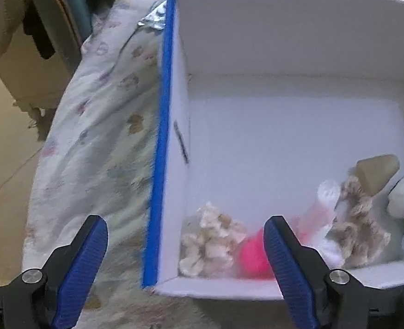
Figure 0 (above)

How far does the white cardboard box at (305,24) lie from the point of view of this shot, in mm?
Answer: 237 millimeters.
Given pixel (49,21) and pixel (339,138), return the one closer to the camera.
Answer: Pixel (339,138).
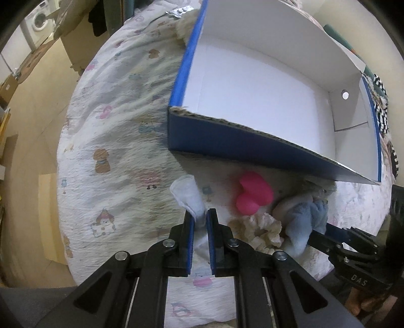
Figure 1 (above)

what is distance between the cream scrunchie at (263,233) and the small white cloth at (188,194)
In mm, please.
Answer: 107 millimeters.
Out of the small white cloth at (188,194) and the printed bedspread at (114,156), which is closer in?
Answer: The small white cloth.
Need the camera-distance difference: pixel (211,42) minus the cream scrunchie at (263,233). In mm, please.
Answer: 38 millimeters.
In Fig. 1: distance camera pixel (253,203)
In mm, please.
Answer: 164 millimeters.
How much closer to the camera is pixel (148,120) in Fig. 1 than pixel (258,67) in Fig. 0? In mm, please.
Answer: 126 millimeters.
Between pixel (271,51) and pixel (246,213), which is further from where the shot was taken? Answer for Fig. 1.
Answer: Pixel (271,51).
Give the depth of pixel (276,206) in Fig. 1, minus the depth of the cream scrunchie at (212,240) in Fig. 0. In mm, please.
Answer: -48 millimeters.
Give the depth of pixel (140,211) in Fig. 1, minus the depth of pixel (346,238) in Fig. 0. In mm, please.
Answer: -78 millimeters.
